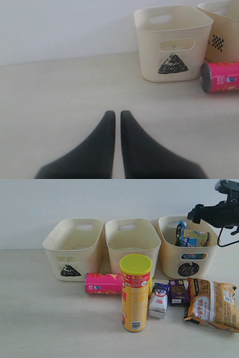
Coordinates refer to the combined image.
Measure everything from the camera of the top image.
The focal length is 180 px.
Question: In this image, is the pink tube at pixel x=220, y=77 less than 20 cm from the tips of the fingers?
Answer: no

